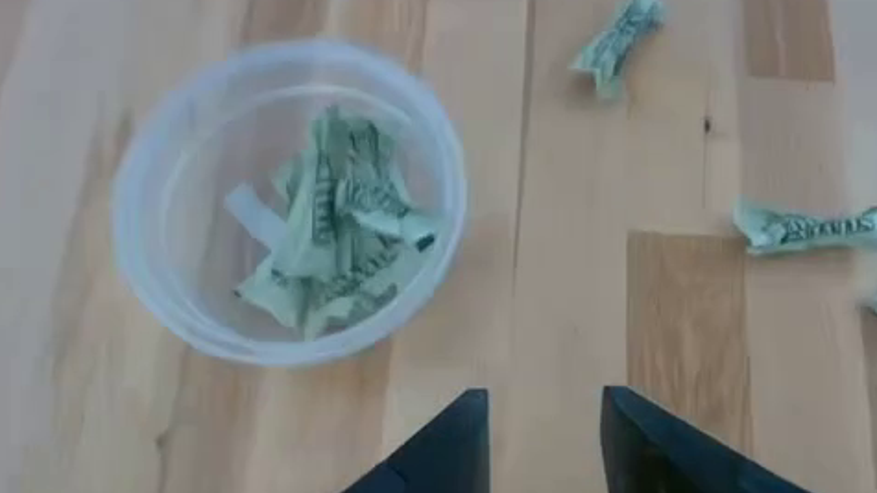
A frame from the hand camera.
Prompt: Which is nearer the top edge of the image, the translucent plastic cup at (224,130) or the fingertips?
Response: the translucent plastic cup at (224,130)

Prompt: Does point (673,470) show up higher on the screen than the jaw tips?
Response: no

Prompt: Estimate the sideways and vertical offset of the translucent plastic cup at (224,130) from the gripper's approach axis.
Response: left by 4.1 in; up by 1.7 in

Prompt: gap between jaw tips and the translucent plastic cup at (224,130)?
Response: 6.4 in

